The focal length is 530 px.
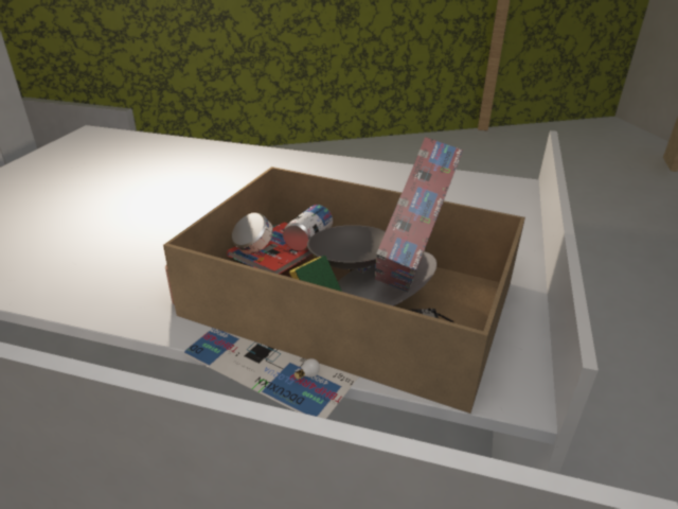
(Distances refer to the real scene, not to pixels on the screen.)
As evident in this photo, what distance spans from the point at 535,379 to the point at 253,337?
0.519 meters

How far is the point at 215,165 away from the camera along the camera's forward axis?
67.52 inches

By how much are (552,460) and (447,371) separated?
22.9 cm

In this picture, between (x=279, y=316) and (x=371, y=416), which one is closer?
(x=279, y=316)

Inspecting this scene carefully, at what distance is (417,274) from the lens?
1028 mm

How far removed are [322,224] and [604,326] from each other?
5.328 feet

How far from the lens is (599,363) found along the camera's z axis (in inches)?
81.19

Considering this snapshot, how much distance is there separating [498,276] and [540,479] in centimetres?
74.5

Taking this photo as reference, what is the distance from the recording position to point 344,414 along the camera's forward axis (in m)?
1.841

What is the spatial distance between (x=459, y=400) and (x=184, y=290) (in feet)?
1.791

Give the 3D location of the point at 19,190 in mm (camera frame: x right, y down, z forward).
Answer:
(-930, -187, 1553)

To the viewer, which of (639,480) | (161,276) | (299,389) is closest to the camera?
(299,389)

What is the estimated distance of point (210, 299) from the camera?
1.013 m

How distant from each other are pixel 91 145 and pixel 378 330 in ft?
4.698

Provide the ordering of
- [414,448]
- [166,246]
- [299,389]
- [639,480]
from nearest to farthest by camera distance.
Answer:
[414,448], [299,389], [166,246], [639,480]

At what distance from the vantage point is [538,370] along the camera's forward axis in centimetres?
96.5

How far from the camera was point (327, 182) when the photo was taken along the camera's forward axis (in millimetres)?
1246

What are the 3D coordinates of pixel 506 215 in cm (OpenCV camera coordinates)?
(34.7, -8.0, 110.3)

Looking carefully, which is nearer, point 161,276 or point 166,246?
point 166,246

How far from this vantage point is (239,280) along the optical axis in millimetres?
952

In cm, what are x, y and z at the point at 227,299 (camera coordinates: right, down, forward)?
(-20.8, 8.4, 99.2)

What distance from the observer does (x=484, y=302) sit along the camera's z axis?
1.126m
